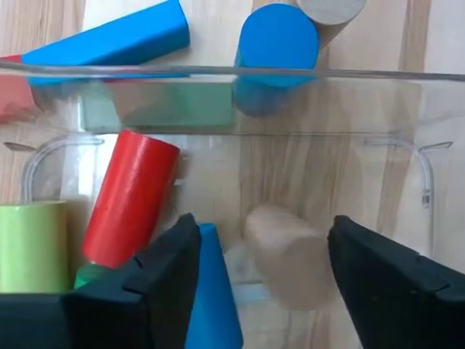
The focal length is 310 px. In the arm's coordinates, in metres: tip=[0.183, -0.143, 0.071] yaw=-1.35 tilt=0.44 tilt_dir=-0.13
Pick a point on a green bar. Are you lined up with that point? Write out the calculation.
Green bar: at (30, 238)
Spot straight below the gripper: (235, 219)
Offset right in the picture ≈ -0.091 m
Offset up in the picture ≈ -0.004 m
Picture right, in the arm's axes = (cos(yaw), sin(yaw)) = (cos(-1.35), sin(-1.35)) = (0.219, -0.976)
Picture up, in the arm's axes = (-sin(yaw), cos(yaw)) = (0.976, 0.219)
Move = offset right * picture right + offset up * picture up = -0.091 * (0.219, -0.976) + (-0.004) * (0.976, 0.219) = (-0.024, 0.088) m
New position = tip + move = (0.183, -0.143) + (-0.024, 0.088) = (0.159, -0.055) m
Length of the move = sqrt((-0.024)^2 + 0.088^2) = 0.091 m
Lined up (within 0.02 m)? 0.091 >= 0.02, so no
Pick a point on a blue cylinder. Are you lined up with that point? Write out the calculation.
Blue cylinder: at (280, 39)
Spot straight below the gripper: (235, 219)
Offset right in the picture ≈ 0.007 m
Offset up in the picture ≈ 0.069 m
Picture right, in the arm's axes = (cos(yaw), sin(yaw)) = (cos(-1.35), sin(-1.35)) = (0.219, -0.976)
Picture up, in the arm's axes = (-sin(yaw), cos(yaw)) = (0.976, 0.219)
Move = offset right * picture right + offset up * picture up = 0.007 * (0.219, -0.976) + 0.069 * (0.976, 0.219) = (0.069, 0.008) m
New position = tip + move = (0.183, -0.143) + (0.069, 0.008) = (0.252, -0.135) m
Length of the move = sqrt(0.069^2 + 0.008^2) = 0.069 m
Lined up (within 0.02 m)? 0.069 >= 0.02, so no
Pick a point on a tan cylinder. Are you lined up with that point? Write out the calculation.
Tan cylinder: at (291, 269)
Spot straight below the gripper: (235, 219)
Offset right in the picture ≈ 0.011 m
Offset up in the picture ≈ -0.014 m
Picture right, in the arm's axes = (cos(yaw), sin(yaw)) = (cos(-1.35), sin(-1.35)) = (0.219, -0.976)
Picture up, in the arm's axes = (-sin(yaw), cos(yaw)) = (0.976, 0.219)
Move = offset right * picture right + offset up * picture up = 0.011 * (0.219, -0.976) + (-0.014) * (0.976, 0.219) = (-0.011, -0.014) m
New position = tip + move = (0.183, -0.143) + (-0.011, -0.014) = (0.172, -0.157) m
Length of the move = sqrt((-0.011)^2 + (-0.014)^2) = 0.018 m
Lined up (within 0.02 m)? 0.018 < 0.02, so yes
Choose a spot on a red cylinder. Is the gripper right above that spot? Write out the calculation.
Red cylinder: at (144, 158)
Spot straight below the gripper: (235, 219)
Offset right in the picture ≈ -0.044 m
Offset up in the picture ≈ 0.029 m
Picture right, in the arm's axes = (cos(yaw), sin(yaw)) = (cos(-1.35), sin(-1.35)) = (0.219, -0.976)
Picture up, in the arm's axes = (-sin(yaw), cos(yaw)) = (0.976, 0.219)
Move = offset right * picture right + offset up * picture up = -0.044 * (0.219, -0.976) + 0.029 * (0.976, 0.219) = (0.019, 0.049) m
New position = tip + move = (0.183, -0.143) + (0.019, 0.049) = (0.202, -0.094) m
Length of the move = sqrt(0.019^2 + 0.049^2) = 0.053 m
Lined up (within 0.02 m)? 0.053 >= 0.02, so no
